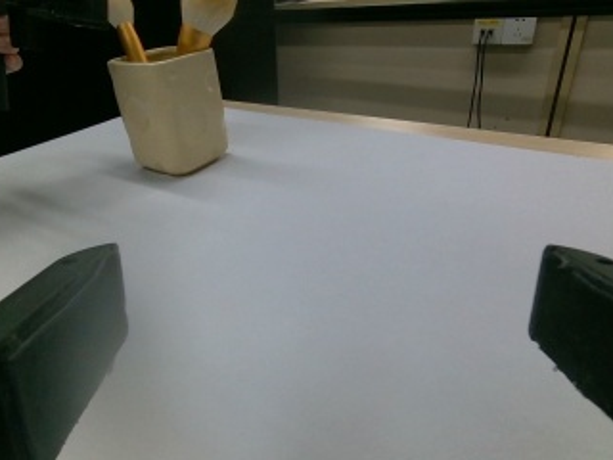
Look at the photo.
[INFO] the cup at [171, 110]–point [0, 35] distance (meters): 0.148
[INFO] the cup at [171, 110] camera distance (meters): 0.371
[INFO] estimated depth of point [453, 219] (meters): 0.303
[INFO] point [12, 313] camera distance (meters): 0.059
